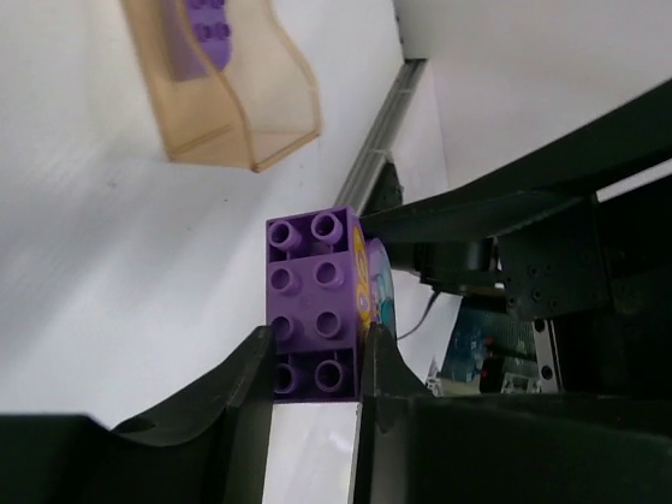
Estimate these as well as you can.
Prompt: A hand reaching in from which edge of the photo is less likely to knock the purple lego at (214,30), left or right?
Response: Right

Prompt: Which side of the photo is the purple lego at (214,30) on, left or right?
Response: Left

